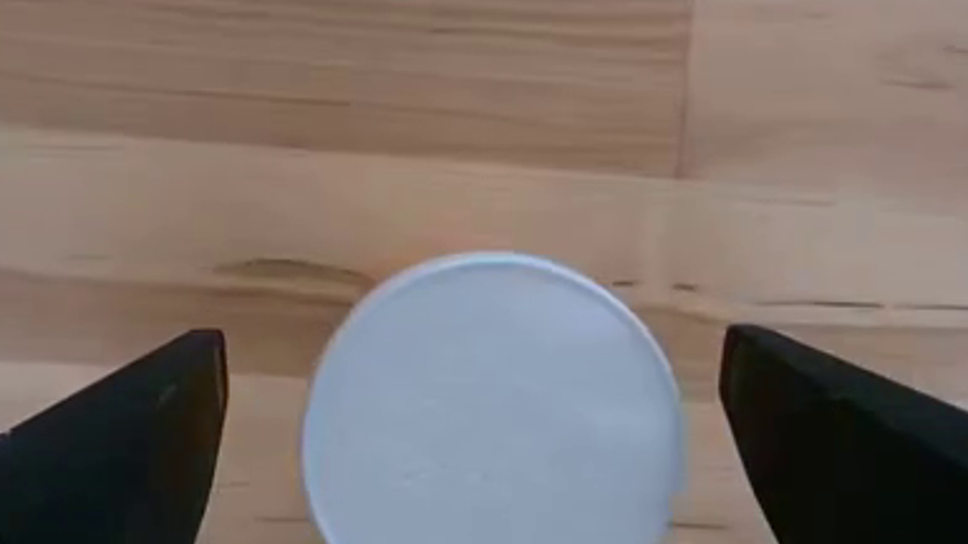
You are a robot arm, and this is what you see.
### how much distance between gripper fingers and the white round cap at (x=495, y=444)
In inches, please. Number only.
0.7

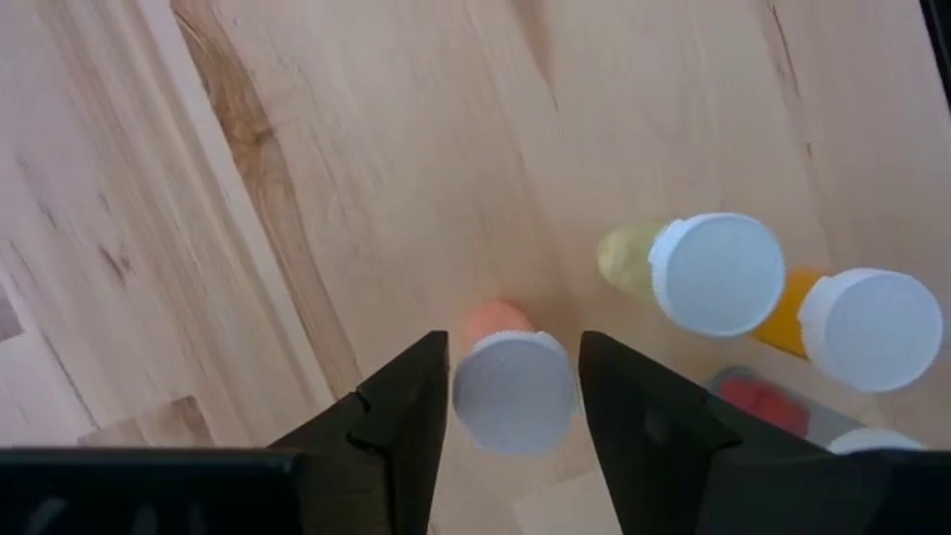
### how much distance between gripper fingers and the white-capped bottle at (x=513, y=390)
In inches, please. Number only.
0.4

